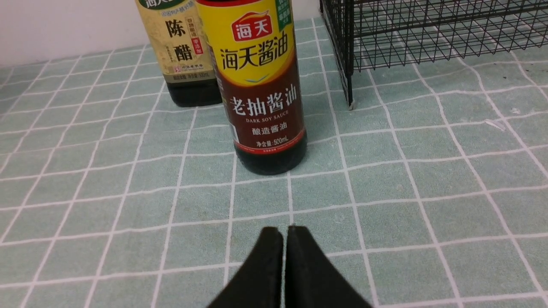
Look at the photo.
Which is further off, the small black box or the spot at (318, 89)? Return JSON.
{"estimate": null}
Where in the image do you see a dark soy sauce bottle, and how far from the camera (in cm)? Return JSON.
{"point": [260, 86], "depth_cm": 27}
